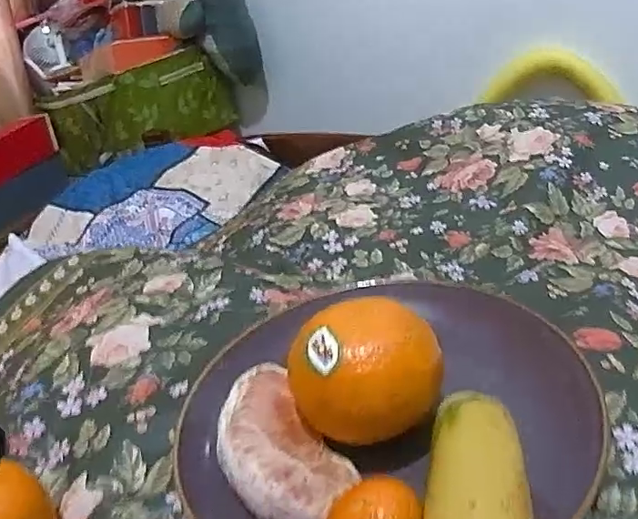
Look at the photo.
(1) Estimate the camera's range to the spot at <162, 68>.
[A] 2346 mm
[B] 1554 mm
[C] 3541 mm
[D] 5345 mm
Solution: B
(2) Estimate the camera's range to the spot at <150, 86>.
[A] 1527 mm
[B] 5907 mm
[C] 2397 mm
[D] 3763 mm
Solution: A
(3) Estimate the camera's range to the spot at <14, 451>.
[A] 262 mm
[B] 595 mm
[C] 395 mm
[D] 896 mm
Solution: A
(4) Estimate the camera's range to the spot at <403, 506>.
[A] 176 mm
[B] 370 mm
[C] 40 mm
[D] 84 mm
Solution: A
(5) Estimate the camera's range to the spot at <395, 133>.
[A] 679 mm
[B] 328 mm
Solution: A
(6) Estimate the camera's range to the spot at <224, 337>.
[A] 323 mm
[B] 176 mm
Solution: A
